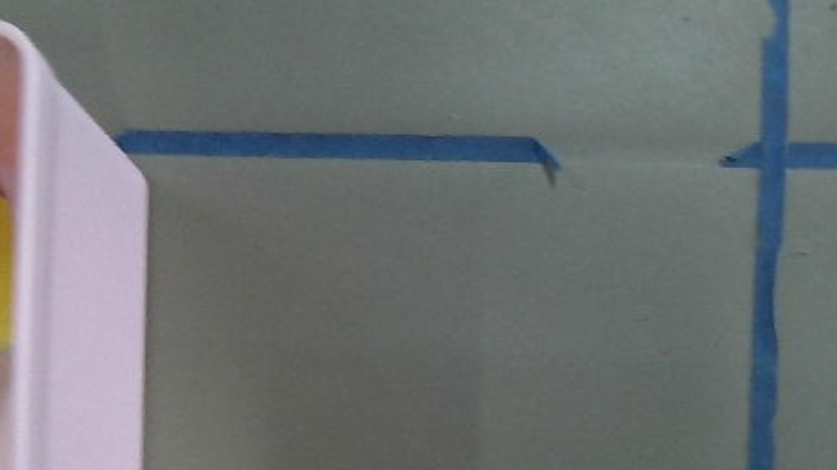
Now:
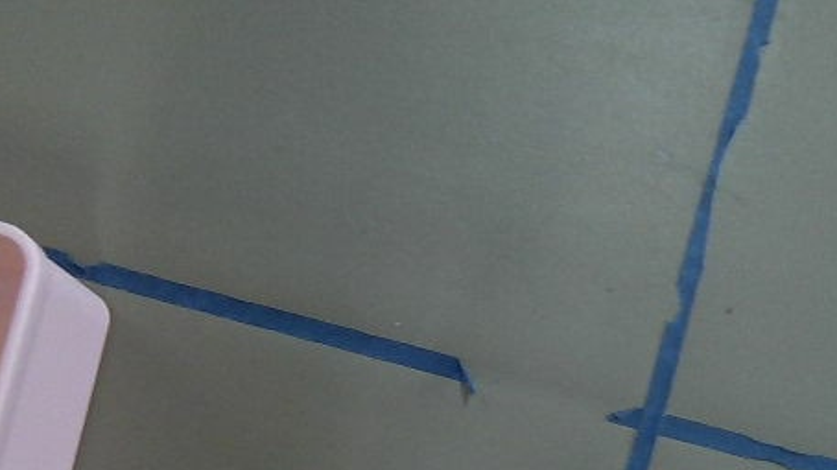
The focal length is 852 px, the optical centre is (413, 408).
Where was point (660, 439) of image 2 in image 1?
[790, 172]
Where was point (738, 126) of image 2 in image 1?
out of view
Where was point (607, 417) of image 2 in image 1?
[721, 162]
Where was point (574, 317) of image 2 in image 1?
[656, 60]
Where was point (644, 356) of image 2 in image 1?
[748, 83]
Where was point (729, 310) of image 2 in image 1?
[834, 8]
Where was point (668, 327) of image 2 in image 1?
[766, 44]
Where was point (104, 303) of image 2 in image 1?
[137, 168]
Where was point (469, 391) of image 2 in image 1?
[554, 171]
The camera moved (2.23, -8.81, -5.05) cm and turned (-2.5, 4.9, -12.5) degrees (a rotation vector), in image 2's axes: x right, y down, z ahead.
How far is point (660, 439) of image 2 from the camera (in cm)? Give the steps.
In image 1: (790, 172)
Lens distortion: small
With the camera's turn undone = (790, 172) rotated by (2.5, -4.9, 12.5) degrees = (754, 219)
Parallax in y = 219 - 439 = -220 px
Pixels from centre = 219 - 408 = -189 px
Depth = (focal length * move down - pixels from centre * move ahead) / parallax = (852 * (-8.81) - (-189) * (-5.05)) / (-220) = (-7506.12 - 954.45) / (-220) = -8460.57 / (-220) = 38.5 cm
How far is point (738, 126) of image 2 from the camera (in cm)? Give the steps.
In image 1: out of view, so can't triangulate
Depth by eye: about 38.7 cm
